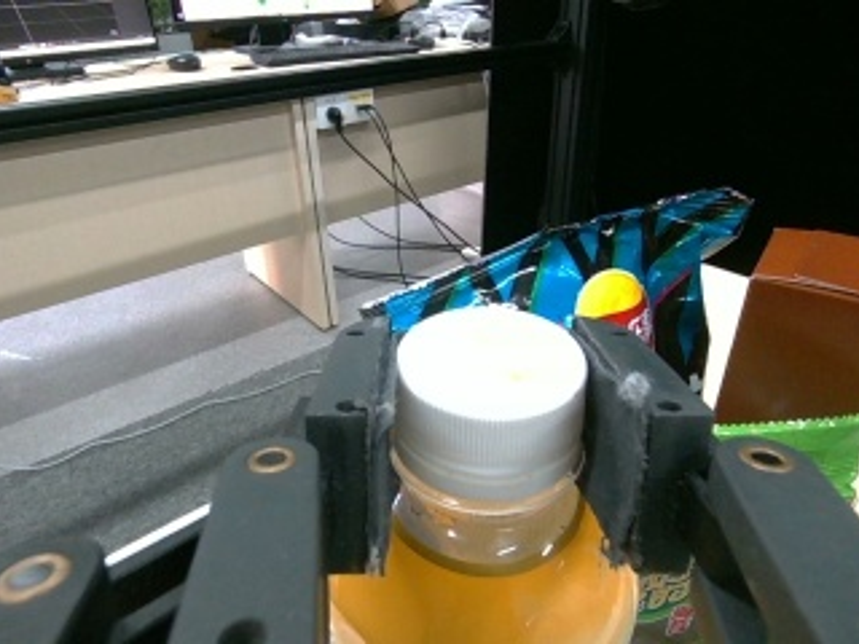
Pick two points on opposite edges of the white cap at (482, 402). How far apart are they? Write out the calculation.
Real size ~ 2.5 cm
Edges: (399, 399), (584, 406)
Size in the image = sqrt((584 - 399)**2 + (406 - 399)**2) = 185 px
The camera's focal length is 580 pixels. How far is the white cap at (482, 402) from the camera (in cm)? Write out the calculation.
Depth = focal length * real size / size in the image = 580 * 2.5 / 185 = 7.8 cm
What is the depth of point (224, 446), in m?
1.39
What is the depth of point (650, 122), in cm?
127.7
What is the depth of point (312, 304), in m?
1.79
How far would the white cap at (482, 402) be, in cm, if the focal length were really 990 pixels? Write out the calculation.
Depth = focal length * real size / size in the image = 990 * 2.5 / 185 = 13.4 cm
